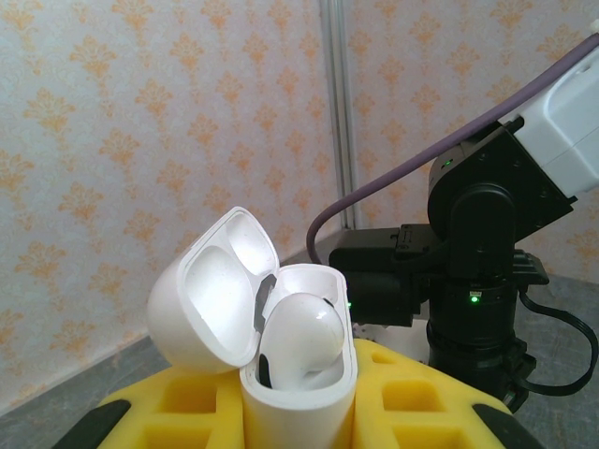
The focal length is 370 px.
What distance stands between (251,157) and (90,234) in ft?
1.030

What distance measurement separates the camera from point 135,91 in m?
0.544

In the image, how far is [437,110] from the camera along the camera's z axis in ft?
2.291

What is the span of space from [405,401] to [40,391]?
591mm

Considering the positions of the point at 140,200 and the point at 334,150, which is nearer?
the point at 140,200

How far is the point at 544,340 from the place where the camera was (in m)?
0.456

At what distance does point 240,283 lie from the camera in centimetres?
7.9

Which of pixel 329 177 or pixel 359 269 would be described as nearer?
pixel 359 269

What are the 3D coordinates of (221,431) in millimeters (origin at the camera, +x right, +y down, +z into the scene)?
(-11, 31, 54)

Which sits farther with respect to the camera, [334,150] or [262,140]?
[334,150]

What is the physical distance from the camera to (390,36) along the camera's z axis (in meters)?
0.712

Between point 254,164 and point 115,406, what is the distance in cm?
67.5

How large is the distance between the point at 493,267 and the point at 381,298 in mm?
76

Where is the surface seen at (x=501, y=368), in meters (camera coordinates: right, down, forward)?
(0.144, 0.100, 0.255)

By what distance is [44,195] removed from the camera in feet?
1.590

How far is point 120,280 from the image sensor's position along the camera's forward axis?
571mm

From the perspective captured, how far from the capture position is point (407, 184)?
799 mm
